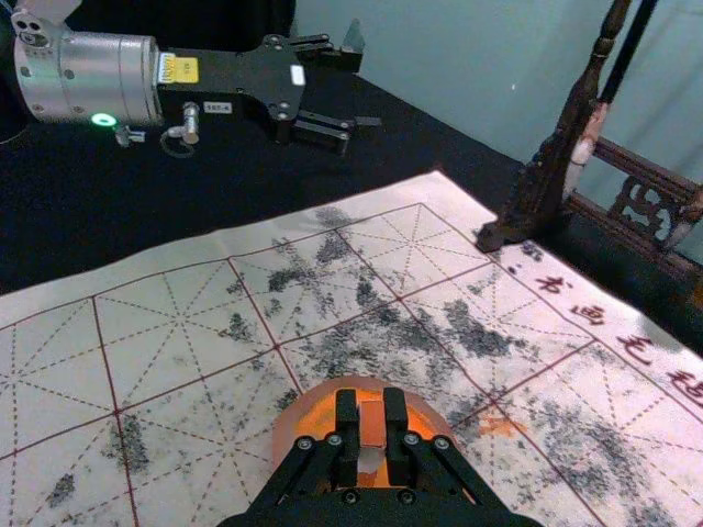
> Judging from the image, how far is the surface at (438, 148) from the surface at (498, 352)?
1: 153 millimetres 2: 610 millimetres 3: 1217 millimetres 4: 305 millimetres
4: 305 millimetres
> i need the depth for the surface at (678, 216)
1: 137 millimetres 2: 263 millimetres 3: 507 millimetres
2: 263 millimetres
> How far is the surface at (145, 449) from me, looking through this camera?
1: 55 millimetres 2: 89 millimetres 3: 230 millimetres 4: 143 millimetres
3: 230 millimetres
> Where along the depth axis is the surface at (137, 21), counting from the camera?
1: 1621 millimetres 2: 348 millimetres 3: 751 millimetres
3: 751 millimetres
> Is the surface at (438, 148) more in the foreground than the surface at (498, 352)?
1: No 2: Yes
1: No
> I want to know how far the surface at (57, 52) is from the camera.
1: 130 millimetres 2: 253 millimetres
2: 253 millimetres
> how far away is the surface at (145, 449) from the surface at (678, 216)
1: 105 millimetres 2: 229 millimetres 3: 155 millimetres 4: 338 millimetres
4: 338 millimetres
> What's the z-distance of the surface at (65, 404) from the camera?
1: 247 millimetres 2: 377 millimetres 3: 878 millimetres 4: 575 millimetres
1: 247 millimetres
